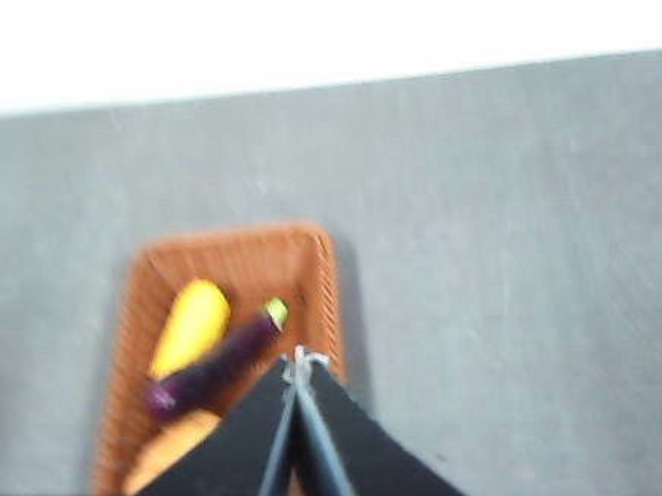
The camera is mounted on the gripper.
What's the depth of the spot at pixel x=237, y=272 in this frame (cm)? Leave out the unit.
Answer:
66.4
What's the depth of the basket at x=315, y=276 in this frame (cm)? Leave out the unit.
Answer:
62.8
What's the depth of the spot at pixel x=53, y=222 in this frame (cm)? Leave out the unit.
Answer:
76.5
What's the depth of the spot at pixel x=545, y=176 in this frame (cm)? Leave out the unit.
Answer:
75.0
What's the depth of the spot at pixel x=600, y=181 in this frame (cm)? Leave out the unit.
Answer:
73.8
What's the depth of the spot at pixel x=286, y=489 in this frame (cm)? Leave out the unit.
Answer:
11.2
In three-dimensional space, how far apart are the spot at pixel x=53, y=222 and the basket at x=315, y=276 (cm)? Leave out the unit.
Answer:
33.4
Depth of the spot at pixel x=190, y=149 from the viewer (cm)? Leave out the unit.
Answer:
82.5
